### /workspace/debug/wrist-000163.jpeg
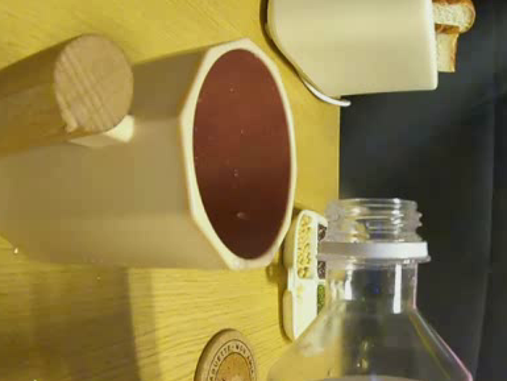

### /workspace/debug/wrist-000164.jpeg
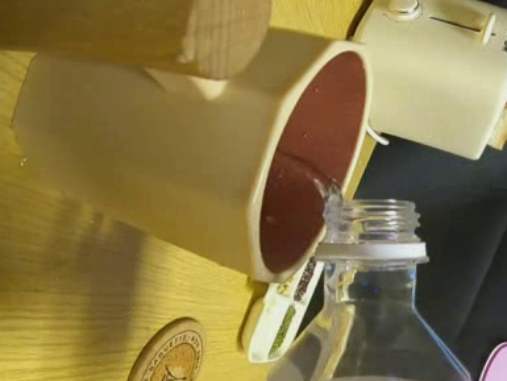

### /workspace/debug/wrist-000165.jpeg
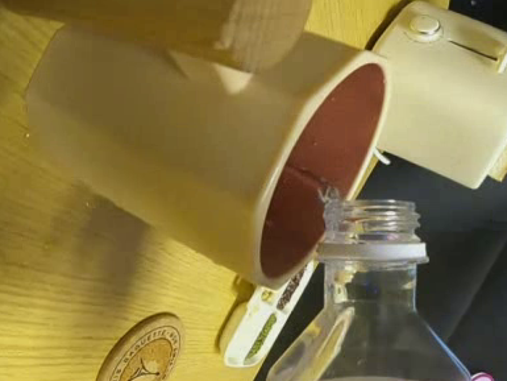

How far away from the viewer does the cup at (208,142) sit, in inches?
4.2 inches

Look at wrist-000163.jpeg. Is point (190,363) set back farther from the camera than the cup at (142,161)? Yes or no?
yes

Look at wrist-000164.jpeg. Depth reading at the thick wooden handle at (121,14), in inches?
3.0 inches

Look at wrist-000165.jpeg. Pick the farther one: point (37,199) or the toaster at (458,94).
the toaster at (458,94)

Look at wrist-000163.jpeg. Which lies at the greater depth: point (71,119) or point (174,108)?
point (174,108)

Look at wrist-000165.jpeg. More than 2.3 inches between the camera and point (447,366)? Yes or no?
yes

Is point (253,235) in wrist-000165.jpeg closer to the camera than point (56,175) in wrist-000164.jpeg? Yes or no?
yes

